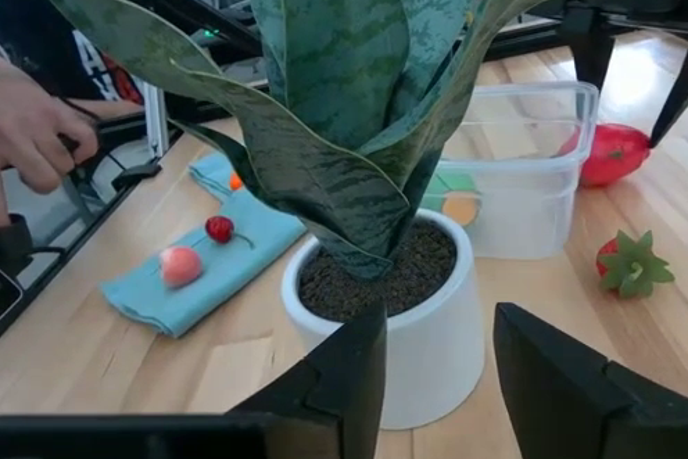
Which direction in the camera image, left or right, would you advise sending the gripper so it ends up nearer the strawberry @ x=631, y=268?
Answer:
Right.
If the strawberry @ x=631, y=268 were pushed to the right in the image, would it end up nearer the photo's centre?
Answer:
No.
